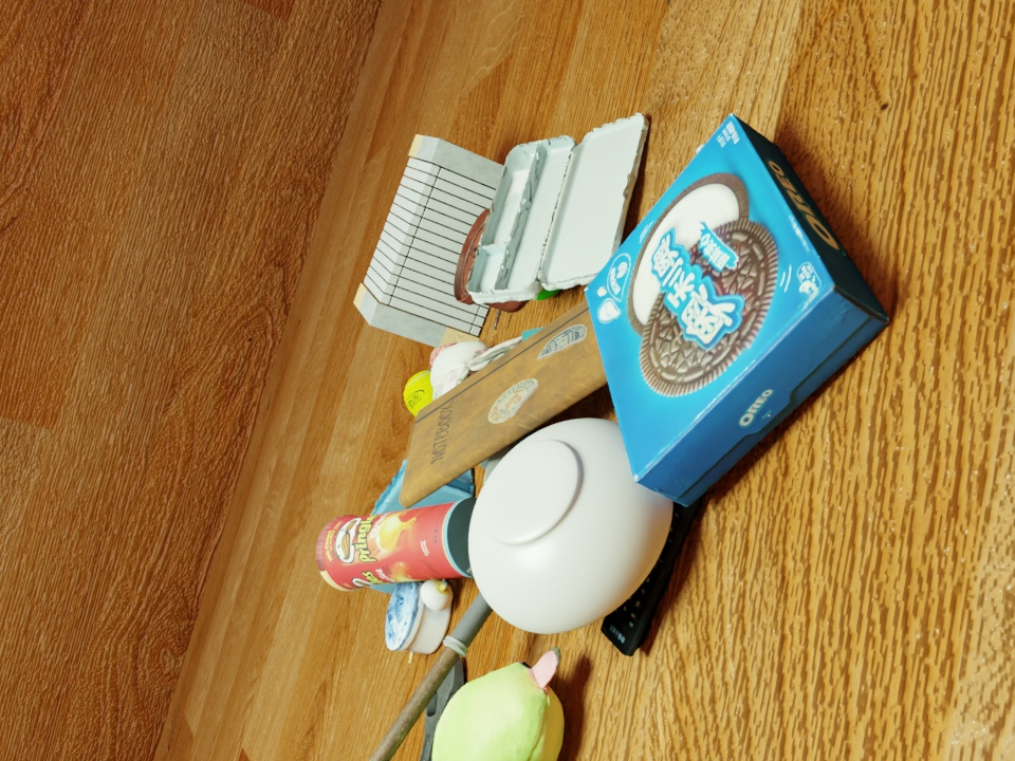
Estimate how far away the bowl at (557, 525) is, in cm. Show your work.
Edges: (569, 419), (569, 631)
Physical span across the view ~ 16.0 cm
Span in pixels = 631 - 419 = 212 px
Focal length ~ 970 px
Depth = focal length * physical span / span in pixels = 970 * 16.0 / 212 = 73.2 cm
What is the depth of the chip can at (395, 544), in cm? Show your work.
Edges: (315, 556), (468, 537)
Physical span across the view ~ 16.6 cm
Span in pixels = sqrt((468 - 315)**2 + (556 - 537)**2) = 154 px
Depth = focal length * physical span / span in pixels = 970 * 16.6 / 154 = 104.6 cm
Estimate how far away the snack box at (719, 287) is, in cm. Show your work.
Edges: (630, 468), (853, 262)
Physical span across the view ~ 22.5 cm
Span in pixels = sqrt((853 - 630)**2 + (468 - 262)**2) = 304 px
Depth = focal length * physical span / span in pixels = 970 * 22.5 / 304 = 71.8 cm
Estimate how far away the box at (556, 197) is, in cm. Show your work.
Edges: (642, 114), (475, 302)
Physical span across the view ~ 26.3 cm
Span in pixels = sqrt((642 - 475)**2 + (302 - 114)**2) = 251 px
Depth = focal length * physical span / span in pixels = 970 * 26.3 / 251 = 101.6 cm
